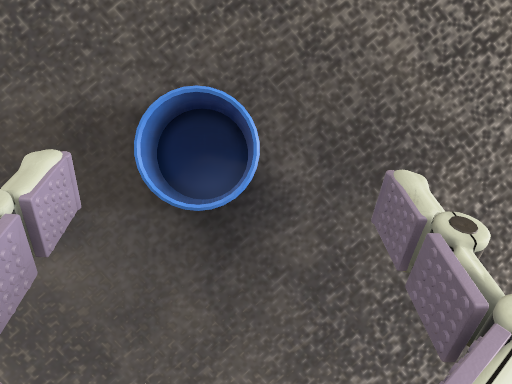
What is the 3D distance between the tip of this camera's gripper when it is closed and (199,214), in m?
0.11

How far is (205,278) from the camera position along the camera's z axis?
0.25m

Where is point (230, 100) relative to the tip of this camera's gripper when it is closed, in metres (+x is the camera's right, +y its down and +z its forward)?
(-0.004, -0.043, 0.055)

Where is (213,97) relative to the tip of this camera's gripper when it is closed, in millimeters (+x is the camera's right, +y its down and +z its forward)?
(-13, -47, 62)

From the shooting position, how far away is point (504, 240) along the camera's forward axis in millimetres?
262

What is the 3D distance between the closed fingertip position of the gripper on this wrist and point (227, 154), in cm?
10.5

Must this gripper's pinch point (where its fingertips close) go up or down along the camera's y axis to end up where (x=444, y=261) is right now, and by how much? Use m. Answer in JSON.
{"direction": "down", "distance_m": 0.020}

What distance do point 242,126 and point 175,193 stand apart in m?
0.05

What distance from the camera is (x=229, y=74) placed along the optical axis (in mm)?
244

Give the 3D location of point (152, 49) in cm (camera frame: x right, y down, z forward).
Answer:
(-6.3, -8.7, 24.0)

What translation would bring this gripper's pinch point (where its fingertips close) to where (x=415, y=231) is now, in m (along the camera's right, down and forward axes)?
(0.056, 0.014, -0.023)

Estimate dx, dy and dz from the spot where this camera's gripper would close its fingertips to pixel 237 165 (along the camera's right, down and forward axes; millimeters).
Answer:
(-3, -14, 104)

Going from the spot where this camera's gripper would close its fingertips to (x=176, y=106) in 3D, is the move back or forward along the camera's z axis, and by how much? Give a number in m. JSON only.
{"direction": "forward", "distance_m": 0.076}

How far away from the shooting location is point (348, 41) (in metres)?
0.25

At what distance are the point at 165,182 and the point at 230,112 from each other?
0.187ft

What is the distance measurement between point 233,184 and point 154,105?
74 mm

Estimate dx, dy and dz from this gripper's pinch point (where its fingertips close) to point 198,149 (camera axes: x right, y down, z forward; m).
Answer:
(-0.027, -0.024, 0.101)

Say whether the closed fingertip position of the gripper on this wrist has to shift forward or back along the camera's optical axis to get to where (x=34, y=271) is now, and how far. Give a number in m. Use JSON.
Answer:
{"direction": "back", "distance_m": 0.029}

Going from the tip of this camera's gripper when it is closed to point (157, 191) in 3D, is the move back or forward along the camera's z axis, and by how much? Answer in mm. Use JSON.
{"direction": "forward", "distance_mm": 53}

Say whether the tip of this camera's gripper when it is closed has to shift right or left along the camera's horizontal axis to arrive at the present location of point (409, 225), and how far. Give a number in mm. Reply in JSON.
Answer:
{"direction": "right", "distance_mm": 55}
